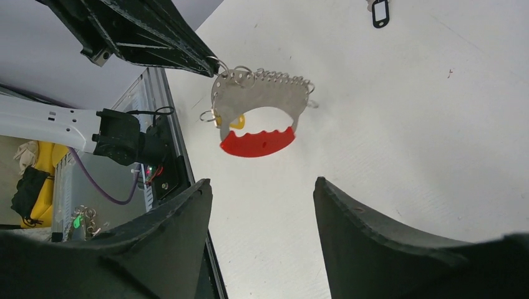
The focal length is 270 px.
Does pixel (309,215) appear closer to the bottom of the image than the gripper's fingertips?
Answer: Yes.
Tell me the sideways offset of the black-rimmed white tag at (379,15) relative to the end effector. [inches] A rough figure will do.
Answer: It comes to 7 in right.
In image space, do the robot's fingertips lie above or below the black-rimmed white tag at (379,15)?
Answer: In the picture, the robot's fingertips are below the black-rimmed white tag at (379,15).
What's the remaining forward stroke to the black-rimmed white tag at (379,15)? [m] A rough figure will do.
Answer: Close to 0.31 m.
